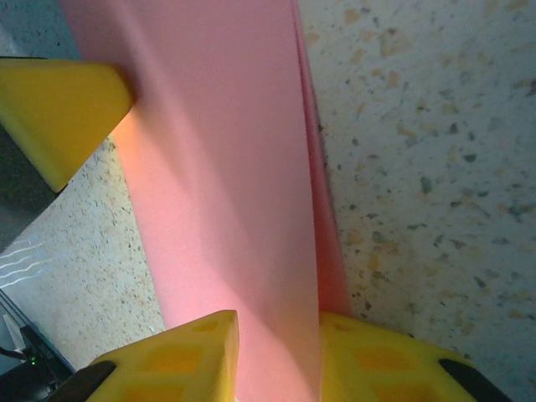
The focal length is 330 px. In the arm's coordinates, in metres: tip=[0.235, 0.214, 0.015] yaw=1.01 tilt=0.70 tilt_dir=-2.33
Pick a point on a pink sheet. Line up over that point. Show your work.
Pink sheet: at (219, 141)
Going straight down, the gripper lands at: (289, 313)
Gap right in the image ~ -0.025 m
Gap up in the image ~ 0.049 m
Image right, in the arm's axes = (cos(yaw), sin(yaw)) = (cos(1.01), sin(1.01)) = (0.532, 0.847)
Image up, in the arm's axes = (-sin(yaw), cos(yaw)) = (-0.847, 0.532)
Move = gap right * image right + gap up * image up = -0.025 * (0.532, 0.847) + 0.049 * (-0.847, 0.532) = (-0.055, 0.005) m
Goal = tip + move = (0.235, 0.214) + (-0.055, 0.005) = (0.180, 0.219) m
Distance to move = sqrt((-0.055)**2 + 0.005**2) = 0.055 m
Already lined up (within 0.02 m)? 0.055 >= 0.02, so no
